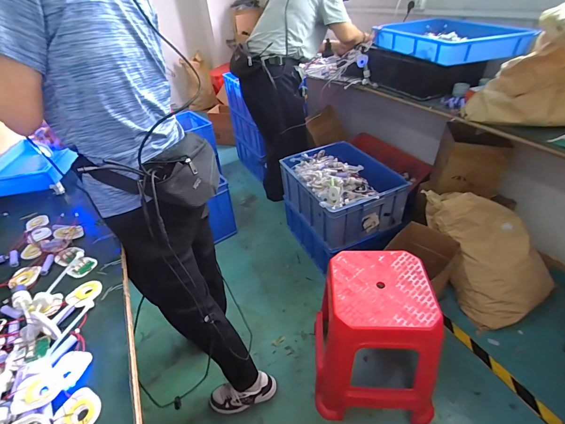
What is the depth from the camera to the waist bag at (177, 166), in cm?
71.7
